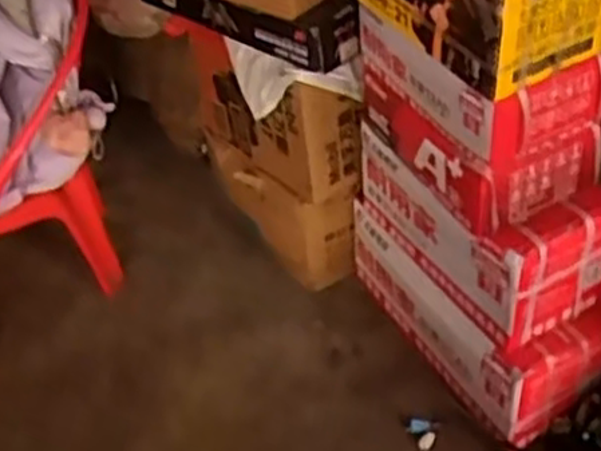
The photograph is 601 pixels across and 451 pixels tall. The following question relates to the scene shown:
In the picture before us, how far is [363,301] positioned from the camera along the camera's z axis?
1829mm

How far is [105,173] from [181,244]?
0.461 m

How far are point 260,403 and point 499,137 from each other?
28.48 inches

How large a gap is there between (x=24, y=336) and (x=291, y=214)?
58.5 centimetres

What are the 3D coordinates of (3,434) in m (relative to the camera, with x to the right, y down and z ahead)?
(-0.535, 0.376, 1.669)

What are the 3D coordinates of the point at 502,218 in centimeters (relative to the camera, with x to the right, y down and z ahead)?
(29.2, -1.0, 131.0)

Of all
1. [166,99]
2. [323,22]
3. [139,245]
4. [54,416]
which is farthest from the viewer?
[166,99]

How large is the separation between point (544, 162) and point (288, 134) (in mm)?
517

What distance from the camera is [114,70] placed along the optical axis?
2.283 metres

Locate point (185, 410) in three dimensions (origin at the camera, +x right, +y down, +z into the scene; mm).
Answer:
(-202, 325, 1617)

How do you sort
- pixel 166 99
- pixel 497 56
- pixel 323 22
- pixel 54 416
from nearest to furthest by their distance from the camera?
pixel 497 56
pixel 323 22
pixel 54 416
pixel 166 99

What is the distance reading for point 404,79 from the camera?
4.369 feet

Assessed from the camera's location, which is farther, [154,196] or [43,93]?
[154,196]

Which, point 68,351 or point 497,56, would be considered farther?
point 68,351

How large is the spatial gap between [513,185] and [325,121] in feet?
1.371

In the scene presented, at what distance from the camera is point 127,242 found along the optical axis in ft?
6.414

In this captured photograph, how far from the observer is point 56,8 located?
152.0 cm

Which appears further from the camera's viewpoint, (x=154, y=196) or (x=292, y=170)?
(x=154, y=196)

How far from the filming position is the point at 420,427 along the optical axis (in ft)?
5.149

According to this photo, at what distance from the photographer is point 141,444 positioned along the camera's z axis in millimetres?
1557

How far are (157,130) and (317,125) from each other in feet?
2.609

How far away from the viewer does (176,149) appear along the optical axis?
224.1cm

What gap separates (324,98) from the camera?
1541mm
